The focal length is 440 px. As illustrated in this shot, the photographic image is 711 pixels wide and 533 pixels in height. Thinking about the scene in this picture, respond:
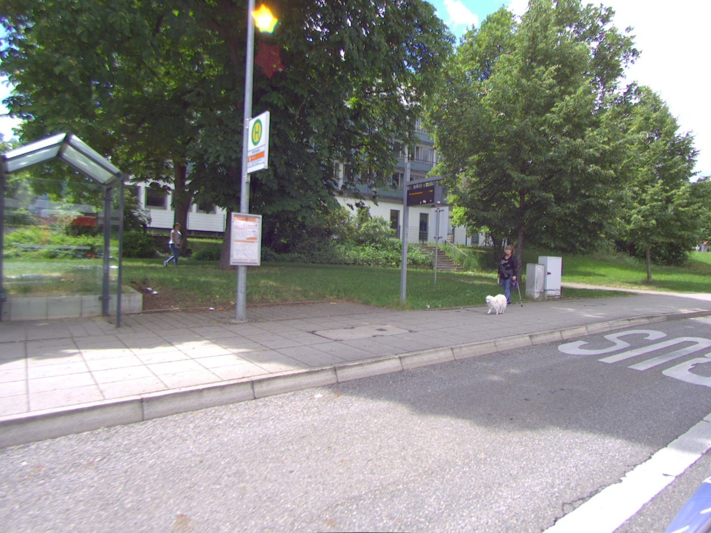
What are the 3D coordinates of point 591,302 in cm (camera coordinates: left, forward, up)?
(-686, 1267, -100)

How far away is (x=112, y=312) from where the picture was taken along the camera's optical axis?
325 inches

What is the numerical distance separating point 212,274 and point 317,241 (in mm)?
13575

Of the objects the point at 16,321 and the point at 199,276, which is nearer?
the point at 16,321

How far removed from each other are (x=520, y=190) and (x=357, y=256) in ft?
33.3

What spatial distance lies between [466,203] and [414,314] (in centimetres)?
796

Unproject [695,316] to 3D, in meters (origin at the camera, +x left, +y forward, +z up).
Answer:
(-8.89, 11.36, -1.25)

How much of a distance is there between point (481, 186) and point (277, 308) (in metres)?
10.4

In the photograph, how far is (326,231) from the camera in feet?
90.6

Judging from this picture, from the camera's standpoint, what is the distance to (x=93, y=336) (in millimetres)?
6283

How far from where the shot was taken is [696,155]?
2030 centimetres

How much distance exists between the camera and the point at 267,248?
22.2 meters

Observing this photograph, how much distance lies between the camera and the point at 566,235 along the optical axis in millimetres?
15516

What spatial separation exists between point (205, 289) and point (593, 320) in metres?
8.47

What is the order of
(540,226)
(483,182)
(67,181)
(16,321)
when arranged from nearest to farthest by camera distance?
(16,321) < (67,181) < (540,226) < (483,182)

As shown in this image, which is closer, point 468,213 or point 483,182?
point 468,213

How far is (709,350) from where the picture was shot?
7.24 metres

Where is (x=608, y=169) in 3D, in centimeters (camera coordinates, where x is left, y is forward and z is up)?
(-777, 1337, 288)

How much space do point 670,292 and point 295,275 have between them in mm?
14324

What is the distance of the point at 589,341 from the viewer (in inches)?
304

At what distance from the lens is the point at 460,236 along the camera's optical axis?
49354 millimetres

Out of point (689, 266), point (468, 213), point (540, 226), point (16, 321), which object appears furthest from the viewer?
point (689, 266)

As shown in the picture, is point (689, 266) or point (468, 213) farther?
point (689, 266)
